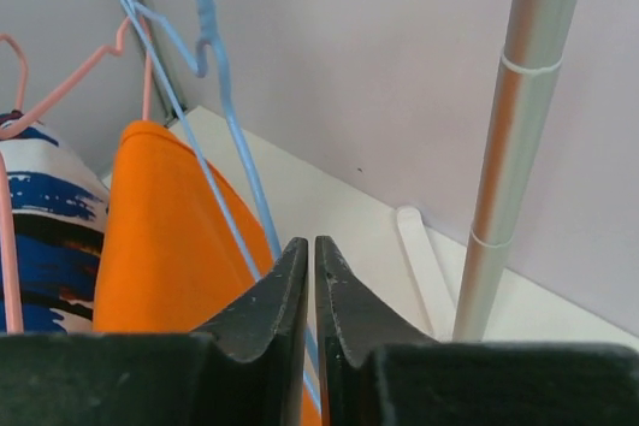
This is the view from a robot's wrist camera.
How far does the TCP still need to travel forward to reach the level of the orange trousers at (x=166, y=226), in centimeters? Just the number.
7.8
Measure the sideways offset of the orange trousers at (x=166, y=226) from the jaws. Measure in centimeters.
8.8 to the left
